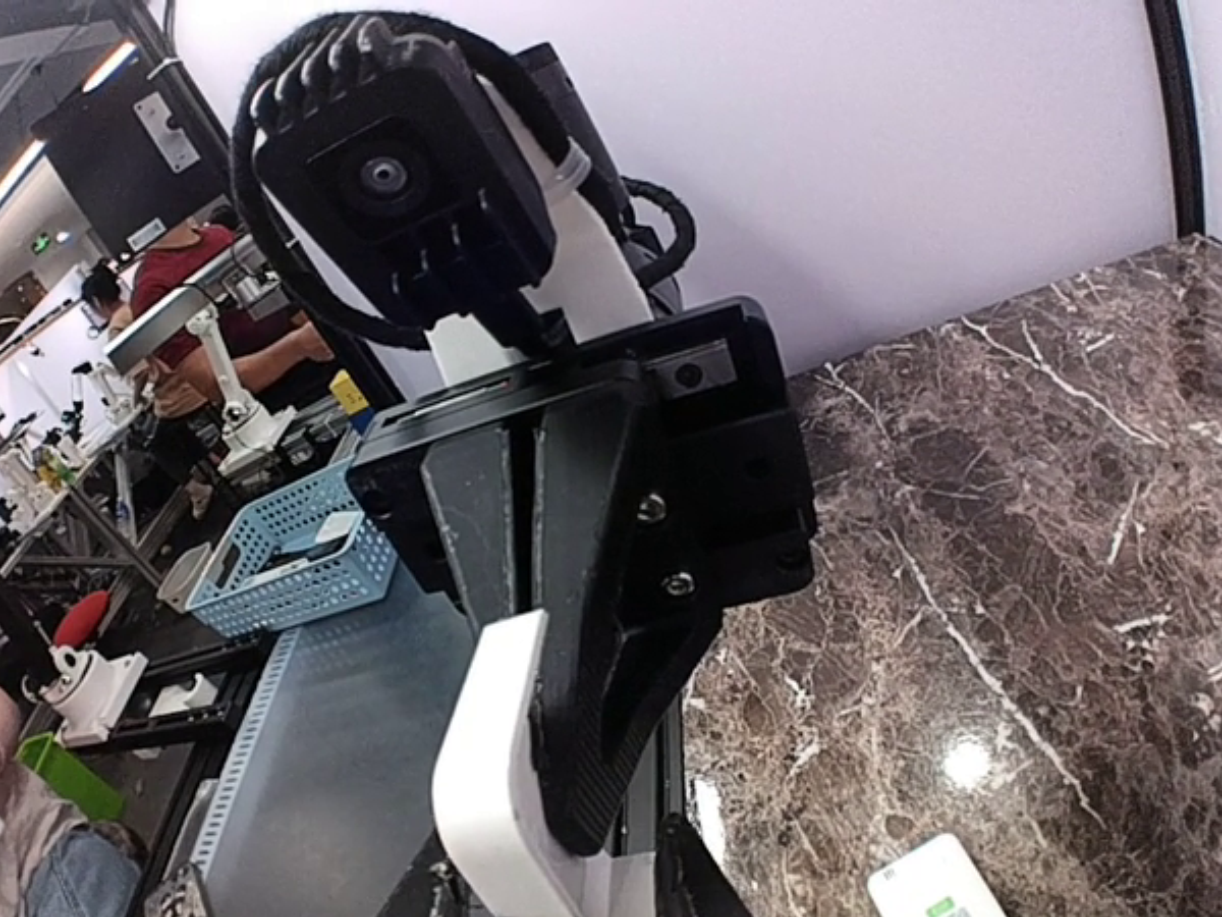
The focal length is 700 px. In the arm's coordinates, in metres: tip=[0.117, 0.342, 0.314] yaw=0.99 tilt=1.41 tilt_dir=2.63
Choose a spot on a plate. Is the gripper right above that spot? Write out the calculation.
Plate: pixel (495, 795)
Where the gripper would land: (561, 845)
Error right in the image ≈ 0.007 m, after correcting for the viewing angle (in raw pixels, the point is left of the landing spot)
Error up in the image ≈ -0.009 m, after correcting for the viewing angle (in raw pixels, the point is above the landing spot)
Image right, in the arm's axes = (cos(yaw), sin(yaw)) = (cos(0.99), sin(0.99)) = (0.549, 0.836)
Image up, in the arm's axes = (-sin(yaw), cos(yaw)) = (-0.836, 0.549)
Move = error right × image right + error up × image up = 0.007 × (0.549, 0.836) + (-0.009) × (-0.836, 0.549) = (0.011, 0.001) m
Target = tip + move = (0.117, 0.342) + (0.011, 0.001) = (0.128, 0.343) m
Distance to move = √(0.011² + 0.001²) = 0.011 m
Lined up (within 0.02 m)? 0.011 < 0.02, so yes
